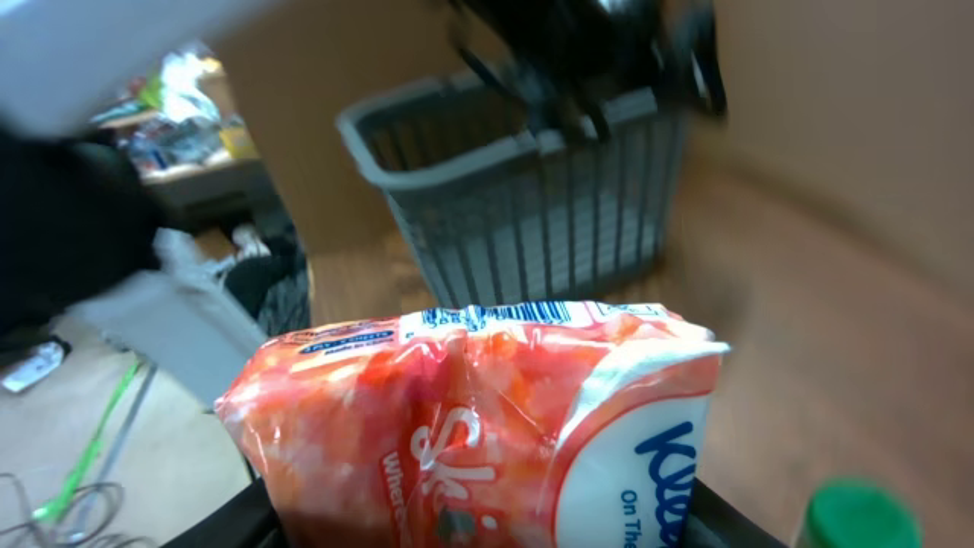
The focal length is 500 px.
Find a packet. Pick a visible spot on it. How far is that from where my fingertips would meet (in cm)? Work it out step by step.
Where the fingertips would meet: at (481, 453), depth ≈ 9.5 cm
Packet: at (472, 426), depth ≈ 6.6 cm
Ahead = object depth − fingertip depth = 6.6 − 9.5 = -2.9 cm
Right of the fingertips ≈ -0.1 cm
Down from the fingertips ≈ -1.4 cm
Total distance = √(ahead² + right² + down²) = √((-2.9)² + (-0.1)² + (-1.4)²) = 3.2 cm
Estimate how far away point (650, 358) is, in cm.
6.4
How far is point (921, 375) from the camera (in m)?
0.529
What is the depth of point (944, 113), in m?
0.562
